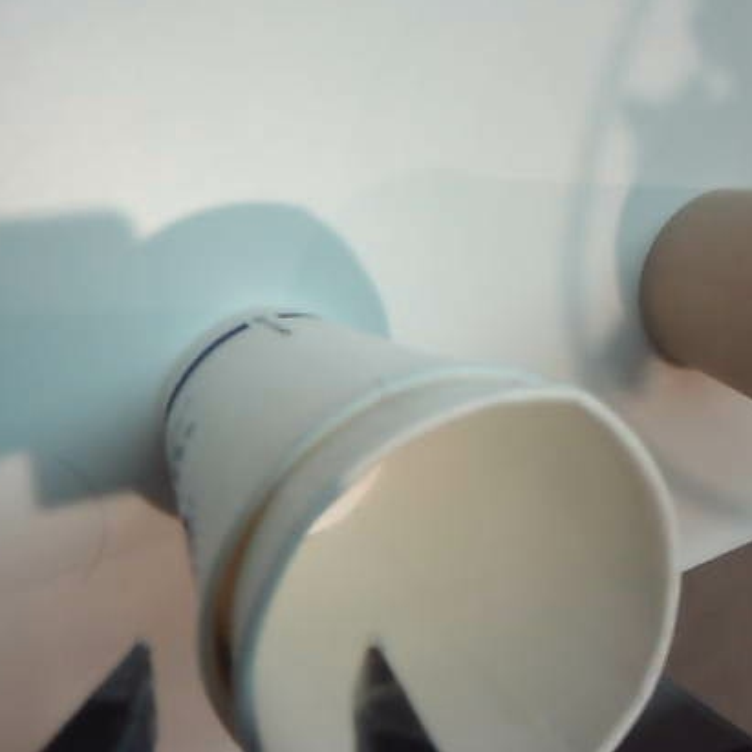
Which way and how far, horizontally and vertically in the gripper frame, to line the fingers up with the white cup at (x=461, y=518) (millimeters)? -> 35 right / 38 down
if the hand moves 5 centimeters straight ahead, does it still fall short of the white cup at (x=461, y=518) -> Yes
